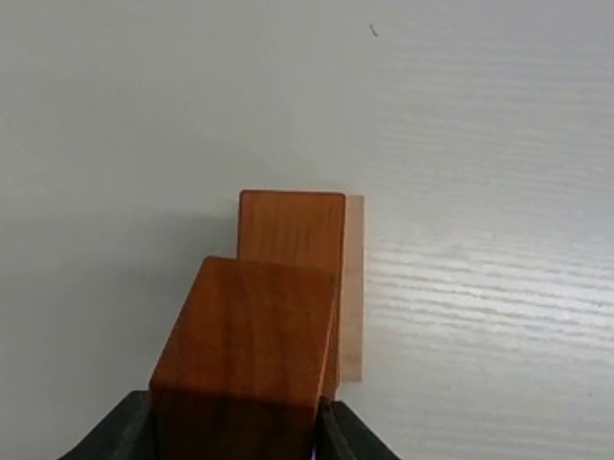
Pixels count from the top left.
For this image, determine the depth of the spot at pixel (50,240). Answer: 30.7 cm, roughly.
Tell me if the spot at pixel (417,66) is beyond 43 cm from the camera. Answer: no
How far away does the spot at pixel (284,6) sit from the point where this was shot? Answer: The spot at pixel (284,6) sits about 31.2 cm away.
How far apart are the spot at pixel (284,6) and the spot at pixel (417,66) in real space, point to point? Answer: 6.1 cm
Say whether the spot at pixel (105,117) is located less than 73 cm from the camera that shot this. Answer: yes
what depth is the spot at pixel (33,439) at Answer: That's 29.9 cm.
